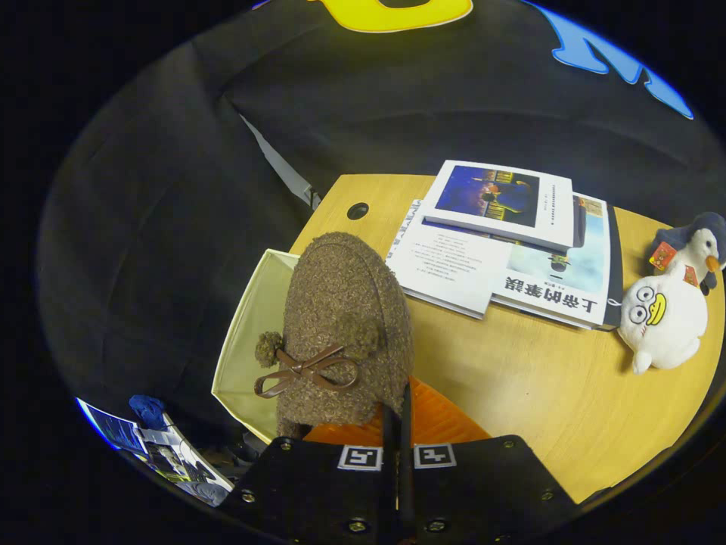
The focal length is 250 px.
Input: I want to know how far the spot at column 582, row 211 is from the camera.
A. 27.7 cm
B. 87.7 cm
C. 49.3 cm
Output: A.
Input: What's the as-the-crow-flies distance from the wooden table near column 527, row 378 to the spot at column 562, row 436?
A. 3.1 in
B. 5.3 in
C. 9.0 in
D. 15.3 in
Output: B.
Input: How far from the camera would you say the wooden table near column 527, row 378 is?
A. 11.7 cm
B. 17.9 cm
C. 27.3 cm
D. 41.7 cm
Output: C.
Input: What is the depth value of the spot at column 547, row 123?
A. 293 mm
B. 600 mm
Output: A.
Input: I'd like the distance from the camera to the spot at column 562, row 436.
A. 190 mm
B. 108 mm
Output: A.
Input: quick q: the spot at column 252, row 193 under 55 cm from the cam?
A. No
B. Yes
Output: A.
